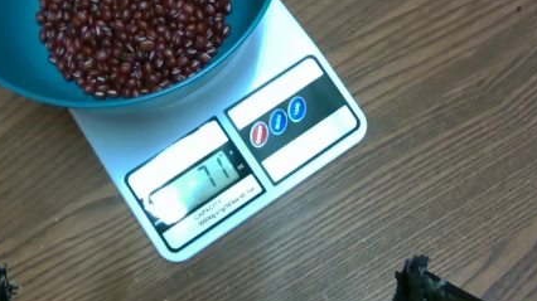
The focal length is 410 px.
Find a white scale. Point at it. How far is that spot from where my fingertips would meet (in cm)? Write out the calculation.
Where the fingertips would meet: pixel (204, 288), depth: about 9.5 cm
White scale: pixel (202, 156), depth: about 25.0 cm
Forward = object depth - fingertip depth = 25.0 - 9.5 = 15.5 cm
Right of the fingertips: about -0.3 cm
Down from the fingertips: about -2.6 cm
Distance = sqrt(forward^2 + right^2 + down^2) = sqrt(15.5^2 + (-0.3)^2 + (-2.6)^2) = 15.7 cm
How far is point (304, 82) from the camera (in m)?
0.256
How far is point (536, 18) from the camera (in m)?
0.281
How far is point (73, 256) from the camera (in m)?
0.259
